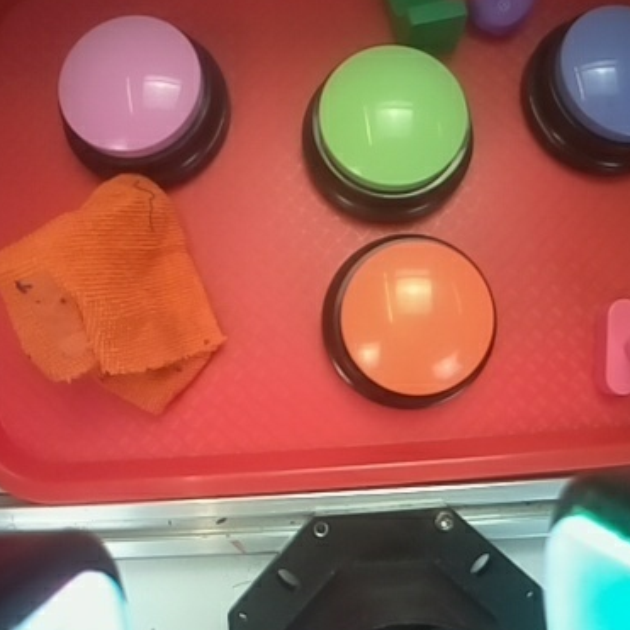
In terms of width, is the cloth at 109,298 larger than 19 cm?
No
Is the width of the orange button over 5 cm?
Yes
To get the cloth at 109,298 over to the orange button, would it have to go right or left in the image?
Right
